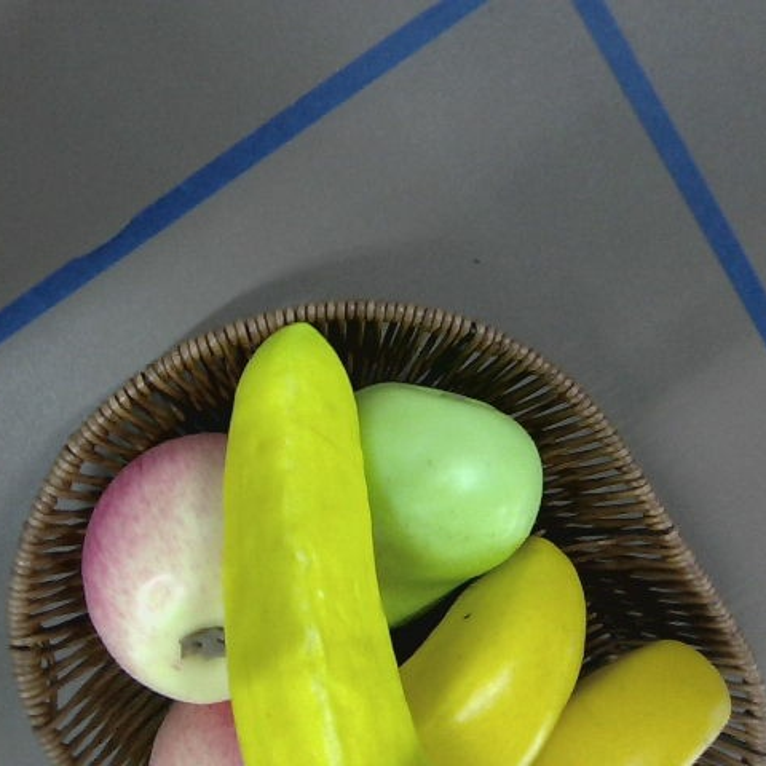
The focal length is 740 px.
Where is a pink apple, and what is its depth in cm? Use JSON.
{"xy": [152, 543], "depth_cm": 21.4}
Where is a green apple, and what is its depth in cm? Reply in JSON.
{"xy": [450, 463], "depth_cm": 21.7}
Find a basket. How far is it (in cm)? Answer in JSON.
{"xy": [648, 591], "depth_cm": 28.0}
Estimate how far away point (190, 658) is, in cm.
21.3
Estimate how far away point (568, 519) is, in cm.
28.6
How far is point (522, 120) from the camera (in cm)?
26.8
